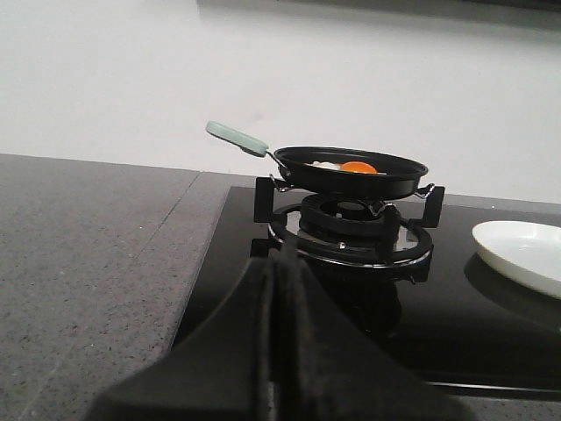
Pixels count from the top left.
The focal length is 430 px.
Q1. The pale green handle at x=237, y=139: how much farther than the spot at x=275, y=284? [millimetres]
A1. 299 millimeters

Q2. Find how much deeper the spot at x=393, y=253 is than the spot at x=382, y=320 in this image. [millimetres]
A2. 96 millimeters

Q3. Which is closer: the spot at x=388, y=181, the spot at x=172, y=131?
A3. The spot at x=388, y=181

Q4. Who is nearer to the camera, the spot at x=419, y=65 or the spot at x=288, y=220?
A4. The spot at x=288, y=220

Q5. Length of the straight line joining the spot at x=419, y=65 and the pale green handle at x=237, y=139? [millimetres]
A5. 423 millimeters

